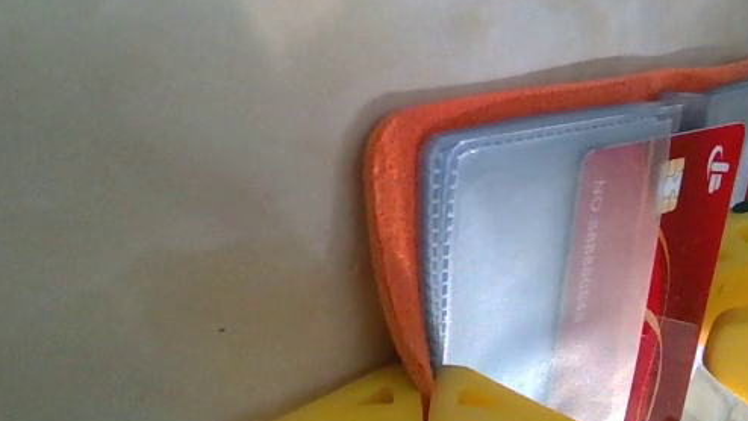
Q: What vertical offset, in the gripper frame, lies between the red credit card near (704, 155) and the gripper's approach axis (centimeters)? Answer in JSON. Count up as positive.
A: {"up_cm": 2.5}
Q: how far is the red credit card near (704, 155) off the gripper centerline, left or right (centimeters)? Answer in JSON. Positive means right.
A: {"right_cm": 5.5}
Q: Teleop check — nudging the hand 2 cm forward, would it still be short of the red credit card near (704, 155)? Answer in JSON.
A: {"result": true}
